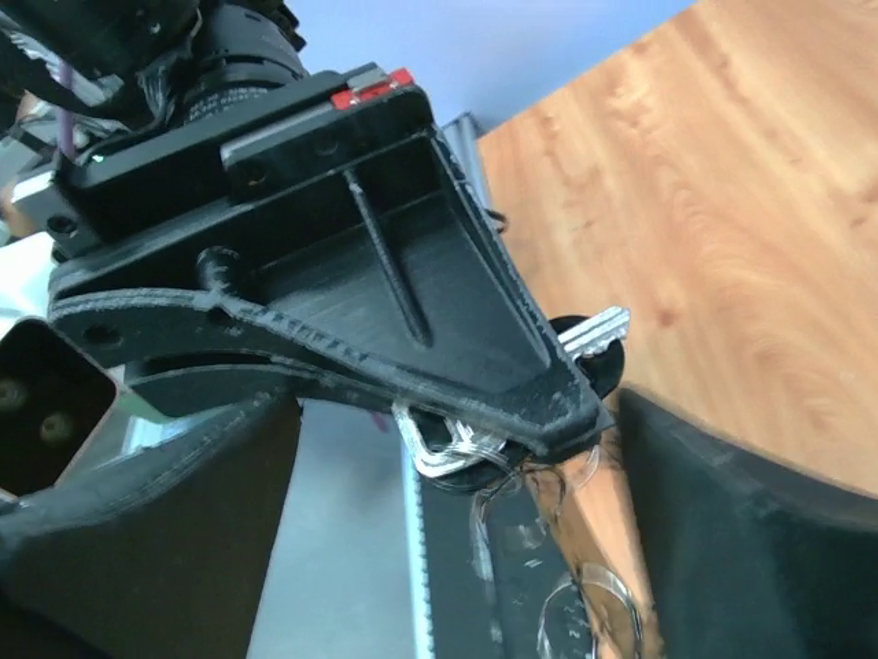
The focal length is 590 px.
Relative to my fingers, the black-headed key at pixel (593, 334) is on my right.
